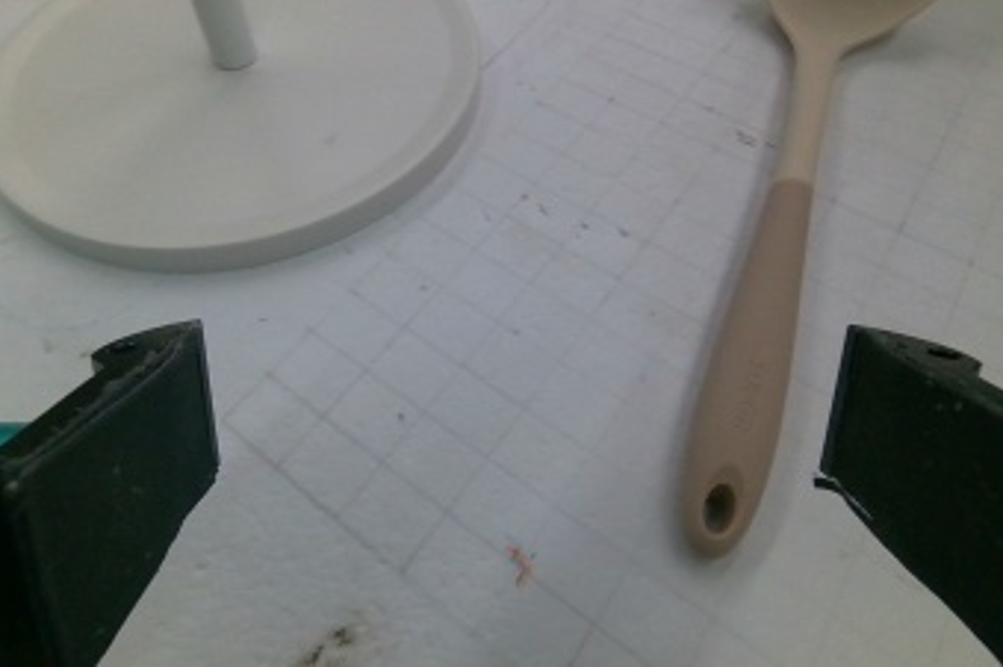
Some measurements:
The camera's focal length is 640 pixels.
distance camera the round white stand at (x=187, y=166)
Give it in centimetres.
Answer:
The distance between the lens and the round white stand at (x=187, y=166) is 24.2cm.
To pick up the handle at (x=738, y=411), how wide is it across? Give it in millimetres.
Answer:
The handle at (x=738, y=411) measures 23mm across.
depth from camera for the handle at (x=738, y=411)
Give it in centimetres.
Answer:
The estimated depth of the handle at (x=738, y=411) from the camera is 18.2cm.
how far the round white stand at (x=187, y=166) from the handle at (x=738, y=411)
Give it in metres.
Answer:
The handle at (x=738, y=411) lies at a distance from the round white stand at (x=187, y=166) of about 0.210m.
